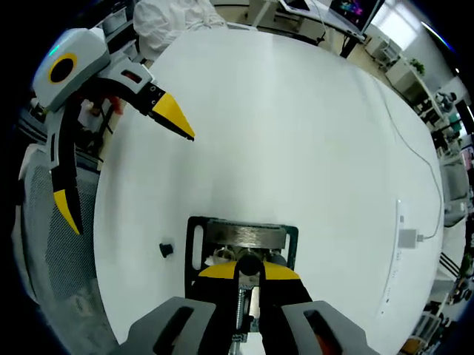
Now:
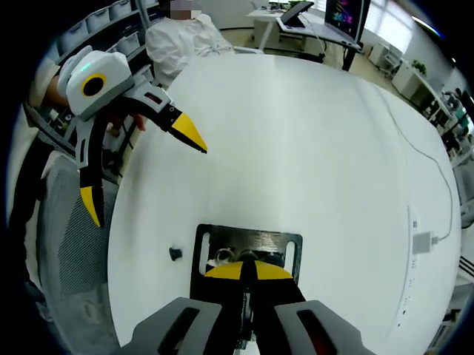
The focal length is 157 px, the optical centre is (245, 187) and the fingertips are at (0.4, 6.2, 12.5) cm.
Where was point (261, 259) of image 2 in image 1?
[264, 259]
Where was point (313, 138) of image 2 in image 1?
[309, 127]
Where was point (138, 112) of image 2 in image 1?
[115, 93]
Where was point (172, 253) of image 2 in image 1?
[162, 249]
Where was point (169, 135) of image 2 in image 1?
[150, 119]
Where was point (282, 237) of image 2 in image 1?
[282, 233]
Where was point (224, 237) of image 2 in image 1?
[218, 233]
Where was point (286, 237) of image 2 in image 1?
[284, 230]
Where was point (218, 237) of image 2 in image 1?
[212, 232]
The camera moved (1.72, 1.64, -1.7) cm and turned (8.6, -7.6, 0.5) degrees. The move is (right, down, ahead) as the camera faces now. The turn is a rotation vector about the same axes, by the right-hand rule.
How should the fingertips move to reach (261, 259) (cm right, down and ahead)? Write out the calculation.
Same point in image 1: (264, 259)
Lens distortion: small
With the camera's turn undone = (264, 259) rotated by (-8.6, 7.6, -0.5) degrees = (289, 292)
Shift in y = 292 − 259 = 33 px
Pixels from centre = 292 − 187 = 105 px
Depth = (focal length × move down − pixels from centre × move ahead) ÷ shift = (157 × 1.64 − 105 × (-1.7)) ÷ 33 = (257.48 − (-178.5)) ÷ 33 = 435.98 ÷ 33 = 13.2 cm
Right of the camera ≈ 1.5 cm
Down from the camera ≈ 6.6 cm
Offset = (right, down, depth) − fingertips = (1.5, 6.6, 13.2) − (0.4, 6.2, 12.5) = (1.1, 0.4, 0.7) cm
Between the fingers? maybe
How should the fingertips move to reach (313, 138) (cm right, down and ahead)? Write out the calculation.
Same point in image 1: (309, 127)
Lens distortion: significant, but it mostly cancels in the depth
With the camera's turn undone = (309, 127) rotated by (-8.6, 7.6, -0.5) degrees = (331, 149)
Shift in x = 331 − 313 = 18 px
Pixels from centre = 331 − 245 = 86 px
Depth = (focal length × move right − pixels from centre × move ahead) ÷ shift = (157 × 1.72 − 86 × (-1.7)) ÷ 18 = (270.04 − (-146.2)) ÷ 18 = 416.24 ÷ 18 = 23.1 cm
Right of the camera ≈ 11.2 cm
Down from the camera ≈ -8.0 cm
Offset = (right, down, depth) − fingertips = (11.2, -8.0, 23.1) − (0.4, 6.2, 12.5) = (10.8, -14.2, 10.6) cm
Between the fingers? no
